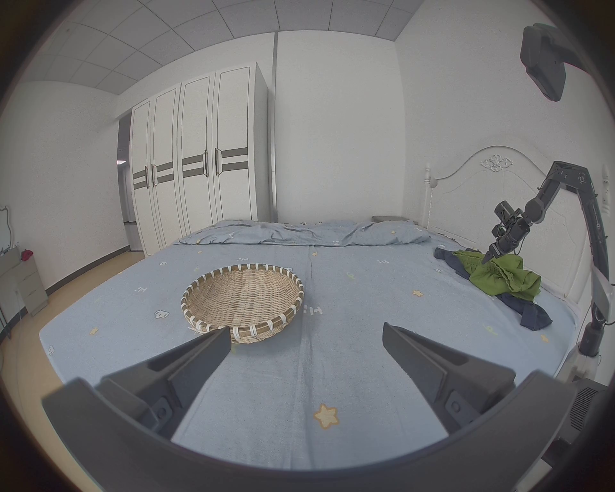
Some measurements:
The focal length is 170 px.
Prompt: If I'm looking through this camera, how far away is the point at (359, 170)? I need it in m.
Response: roughly 1.748 m

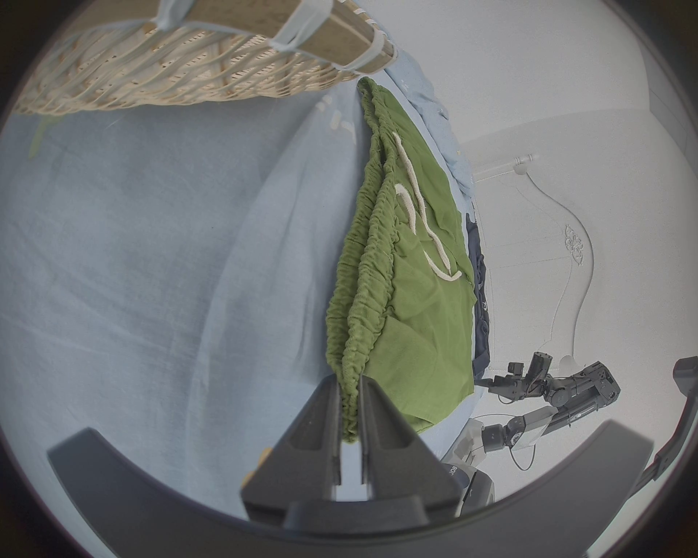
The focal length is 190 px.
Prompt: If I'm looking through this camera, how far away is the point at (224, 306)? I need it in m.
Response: roughly 0.069 m

